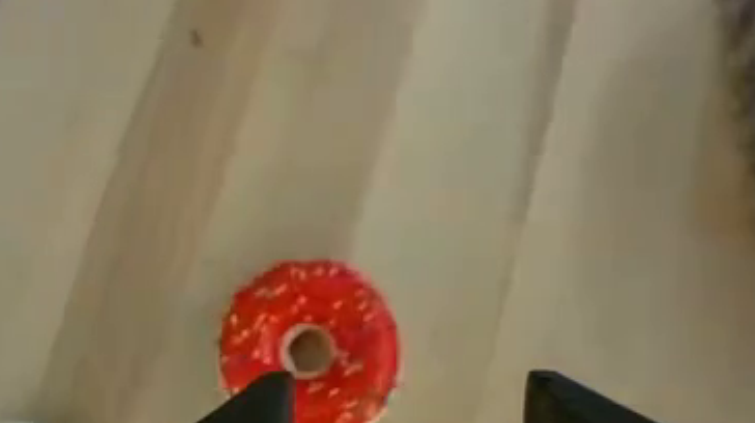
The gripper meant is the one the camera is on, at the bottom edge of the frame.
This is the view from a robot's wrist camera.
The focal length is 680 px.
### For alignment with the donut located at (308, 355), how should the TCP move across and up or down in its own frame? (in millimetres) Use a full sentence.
The in-plane displacement from the gripper axis to the donut located at (308, 355) amounts to 24 millimeters left and 21 millimeters down.

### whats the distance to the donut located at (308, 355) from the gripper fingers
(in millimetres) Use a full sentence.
The gap from the gripper tips to the donut located at (308, 355) is around 69 millimeters.

